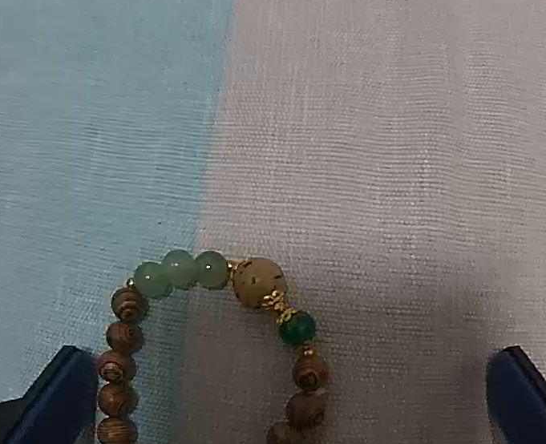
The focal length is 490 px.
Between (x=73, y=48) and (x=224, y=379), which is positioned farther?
(x=73, y=48)

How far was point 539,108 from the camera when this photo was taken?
119 mm

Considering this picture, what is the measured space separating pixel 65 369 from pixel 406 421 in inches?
2.99

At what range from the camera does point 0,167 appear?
0.130 m

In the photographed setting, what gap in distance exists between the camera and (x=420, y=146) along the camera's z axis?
11.9 centimetres

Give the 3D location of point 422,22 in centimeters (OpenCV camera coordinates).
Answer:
(4.2, -5.7, 12.8)

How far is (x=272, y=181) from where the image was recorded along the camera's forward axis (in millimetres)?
121

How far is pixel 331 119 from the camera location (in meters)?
0.123

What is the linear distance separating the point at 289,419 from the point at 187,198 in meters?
0.058

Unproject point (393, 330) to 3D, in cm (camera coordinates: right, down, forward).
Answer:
(2.7, 2.5, 10.9)

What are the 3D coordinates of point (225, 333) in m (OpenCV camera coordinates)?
(-0.011, 0.026, 0.112)

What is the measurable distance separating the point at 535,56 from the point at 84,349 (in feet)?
0.480

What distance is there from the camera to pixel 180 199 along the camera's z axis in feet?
0.400

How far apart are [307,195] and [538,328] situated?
0.066 metres

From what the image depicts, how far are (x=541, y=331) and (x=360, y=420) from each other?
0.049m

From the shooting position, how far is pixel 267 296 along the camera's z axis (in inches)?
4.35

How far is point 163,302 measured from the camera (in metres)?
0.115

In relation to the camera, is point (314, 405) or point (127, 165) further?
point (127, 165)

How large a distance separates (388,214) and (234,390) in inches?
2.16

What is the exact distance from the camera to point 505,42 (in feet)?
0.409

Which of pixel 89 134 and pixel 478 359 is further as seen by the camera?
pixel 89 134
